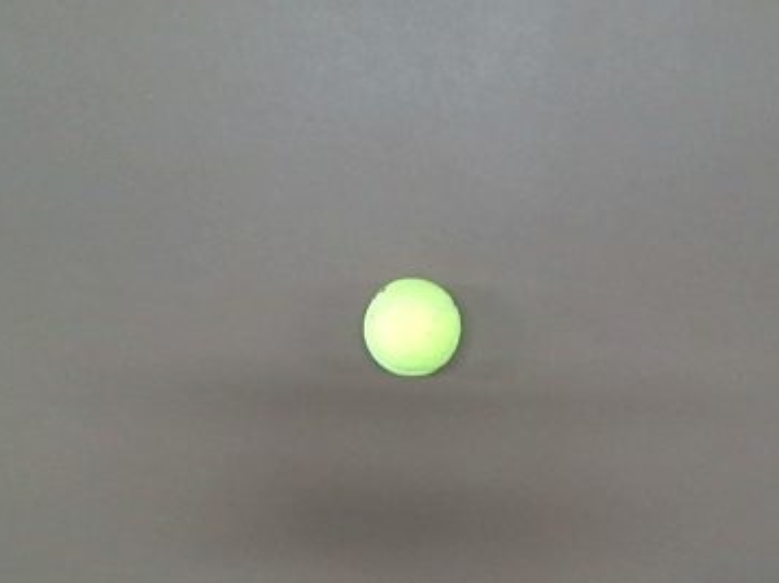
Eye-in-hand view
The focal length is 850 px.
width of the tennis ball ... 62 millimetres.
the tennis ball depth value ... 555 millimetres.
